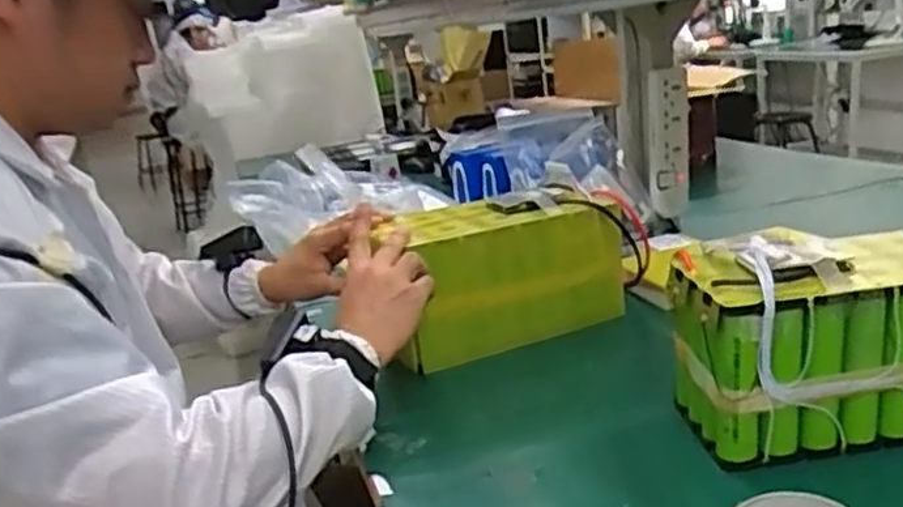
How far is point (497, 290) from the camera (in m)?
0.945
